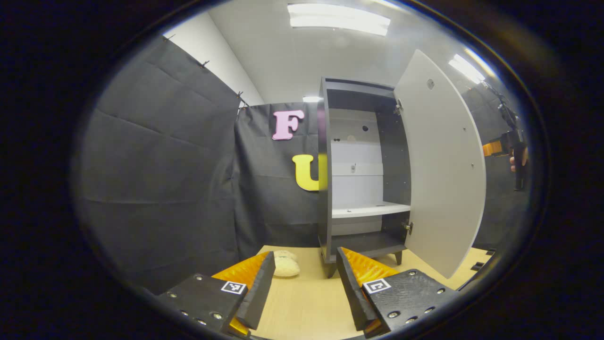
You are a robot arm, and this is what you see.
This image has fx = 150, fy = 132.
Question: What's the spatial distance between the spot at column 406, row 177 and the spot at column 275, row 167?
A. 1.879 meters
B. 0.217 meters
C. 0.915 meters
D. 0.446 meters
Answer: C. 0.915 meters

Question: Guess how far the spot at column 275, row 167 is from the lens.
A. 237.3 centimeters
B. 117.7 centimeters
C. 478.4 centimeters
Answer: B. 117.7 centimeters

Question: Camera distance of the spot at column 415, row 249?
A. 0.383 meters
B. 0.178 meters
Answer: A. 0.383 meters

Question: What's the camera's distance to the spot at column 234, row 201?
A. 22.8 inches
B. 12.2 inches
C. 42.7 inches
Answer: C. 42.7 inches

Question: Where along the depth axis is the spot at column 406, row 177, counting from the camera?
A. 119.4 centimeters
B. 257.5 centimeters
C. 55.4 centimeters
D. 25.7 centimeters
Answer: C. 55.4 centimeters

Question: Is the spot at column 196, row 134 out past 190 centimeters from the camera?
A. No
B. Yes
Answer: A. No

